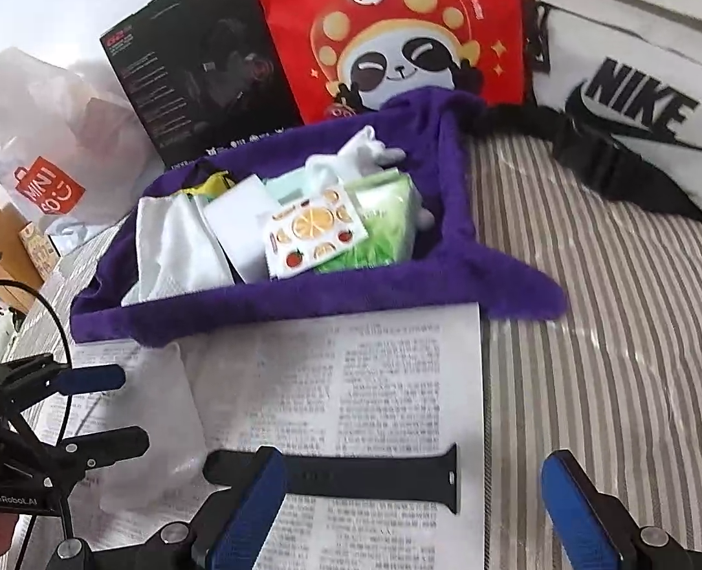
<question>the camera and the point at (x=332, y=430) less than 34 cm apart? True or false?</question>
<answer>True</answer>
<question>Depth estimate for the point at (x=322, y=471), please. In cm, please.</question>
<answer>17.5 cm</answer>
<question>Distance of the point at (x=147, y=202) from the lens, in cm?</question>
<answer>28.7 cm</answer>
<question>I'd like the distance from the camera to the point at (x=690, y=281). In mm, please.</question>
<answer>179 mm</answer>
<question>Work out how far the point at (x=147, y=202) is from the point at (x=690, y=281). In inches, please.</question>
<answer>15.3 in</answer>
